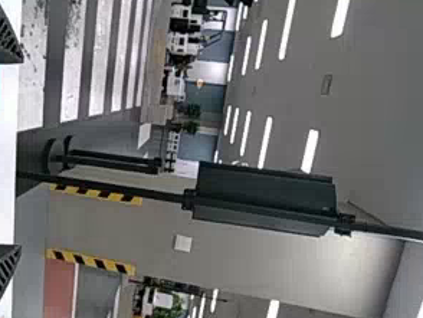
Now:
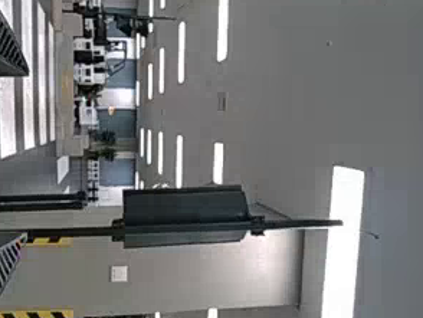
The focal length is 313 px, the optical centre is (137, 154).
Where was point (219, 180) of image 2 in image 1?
[307, 169]
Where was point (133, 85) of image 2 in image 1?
[226, 59]
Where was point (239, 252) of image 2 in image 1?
[318, 248]
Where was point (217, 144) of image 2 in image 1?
[312, 131]
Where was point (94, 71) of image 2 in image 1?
[188, 41]
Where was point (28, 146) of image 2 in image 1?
[114, 108]
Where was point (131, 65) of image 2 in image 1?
[228, 37]
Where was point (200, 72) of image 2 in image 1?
[307, 49]
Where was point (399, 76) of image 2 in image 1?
out of view
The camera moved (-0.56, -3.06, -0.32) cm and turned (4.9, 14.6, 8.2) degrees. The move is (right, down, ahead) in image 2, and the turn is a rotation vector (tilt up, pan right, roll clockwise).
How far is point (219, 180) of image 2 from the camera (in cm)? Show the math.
Same point in image 1: (307, 169)
Lens distortion: small
Without the rotation = (307, 169) rotated by (-4.9, -14.6, -8.2) degrees = (217, 176)
Shift in y = 176 − 180 = -4 px, too small to triangulate
Estimated depth ≈ 441.1 cm
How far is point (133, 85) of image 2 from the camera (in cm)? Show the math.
Same point in image 1: (226, 59)
Lens distortion: small
Without the rotation = (226, 59) rotated by (-4.9, -14.6, -8.2) degrees = (131, 85)
Shift in x = 131 − 133 = -2 px, too small to triangulate
Estimated depth ≈ 1095.8 cm
